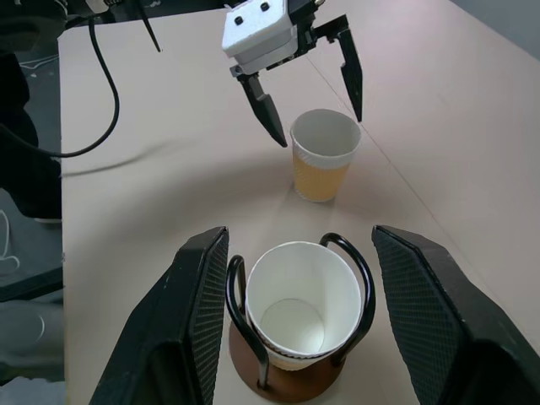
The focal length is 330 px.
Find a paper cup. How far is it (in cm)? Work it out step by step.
Pixel: (325, 135)
Endpoints: (299, 193), (336, 111)
Span in pixels = √((336 - 299)² + (193 - 111)²) = 90 px
Physical span ≈ 9.9 cm
Depth = focal length × physical span / span in pixels = 330 × 9.9 / 90 = 36.3 cm
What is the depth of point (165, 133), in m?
0.442
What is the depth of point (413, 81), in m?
0.531
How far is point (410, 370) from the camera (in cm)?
7.8
